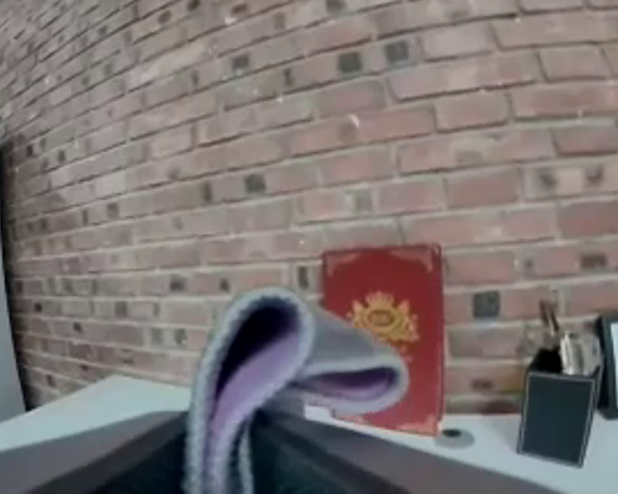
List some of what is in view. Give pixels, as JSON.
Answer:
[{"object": "cloth", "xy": [242, 387]}]

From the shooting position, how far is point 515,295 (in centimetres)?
52.4

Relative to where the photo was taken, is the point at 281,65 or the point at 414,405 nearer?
the point at 414,405

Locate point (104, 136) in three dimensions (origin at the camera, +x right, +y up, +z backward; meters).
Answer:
(-0.483, 0.270, -0.709)

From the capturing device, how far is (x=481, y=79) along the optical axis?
0.513 m

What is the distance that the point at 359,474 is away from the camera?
70 mm

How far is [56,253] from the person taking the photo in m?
0.778

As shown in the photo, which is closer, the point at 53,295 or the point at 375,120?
the point at 375,120

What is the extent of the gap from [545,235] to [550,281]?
70 millimetres

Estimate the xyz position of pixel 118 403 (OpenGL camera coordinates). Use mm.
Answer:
(-374, -325, -596)

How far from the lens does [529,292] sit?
1.701 ft

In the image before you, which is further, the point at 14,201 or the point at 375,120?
the point at 14,201

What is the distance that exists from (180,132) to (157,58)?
0.198 metres

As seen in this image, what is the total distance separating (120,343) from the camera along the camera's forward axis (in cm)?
73.0

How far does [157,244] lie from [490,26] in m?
0.746

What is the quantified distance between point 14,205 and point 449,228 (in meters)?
1.167

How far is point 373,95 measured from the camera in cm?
55.8

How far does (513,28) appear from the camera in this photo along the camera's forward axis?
49.2cm
